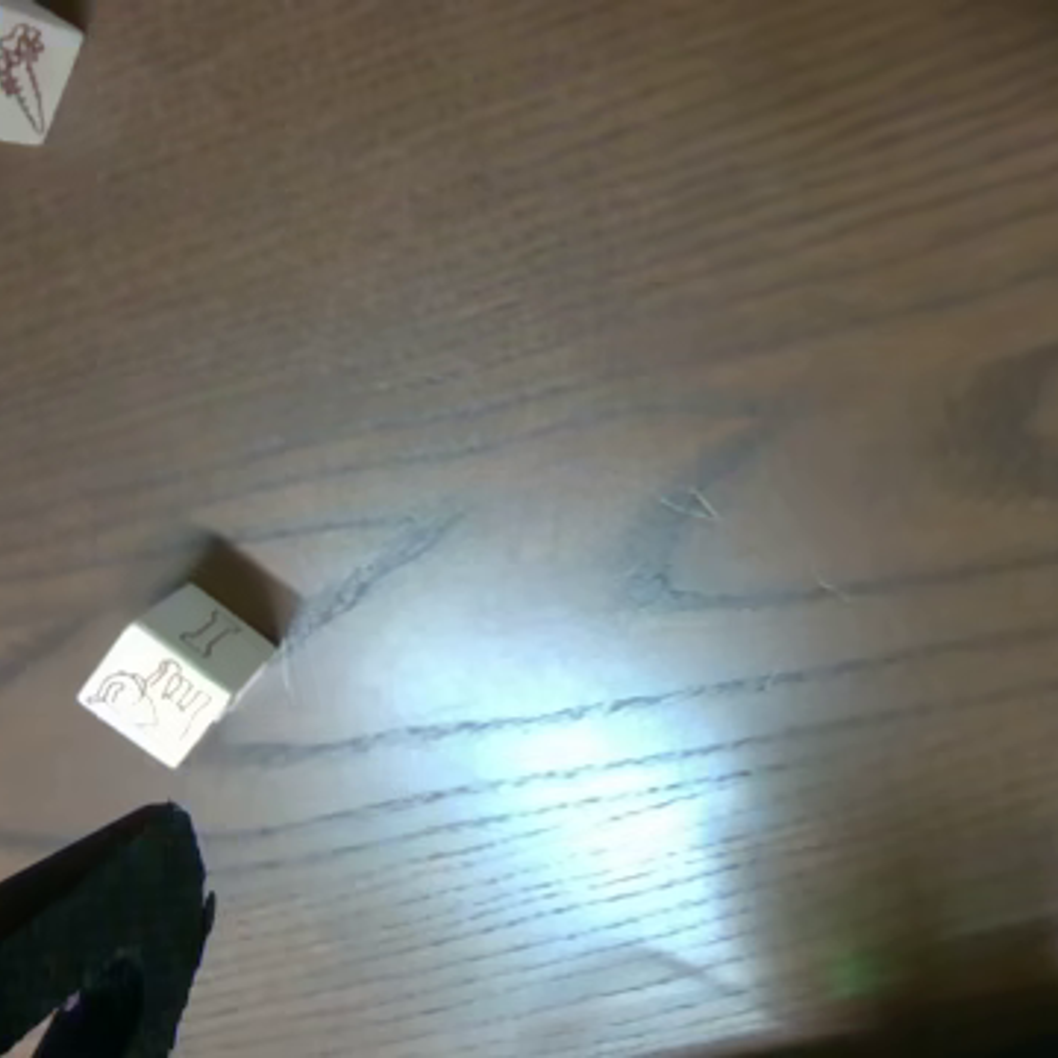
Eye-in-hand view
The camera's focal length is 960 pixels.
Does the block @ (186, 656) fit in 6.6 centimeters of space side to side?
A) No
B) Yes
B)
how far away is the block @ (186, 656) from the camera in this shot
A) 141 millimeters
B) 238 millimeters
B)
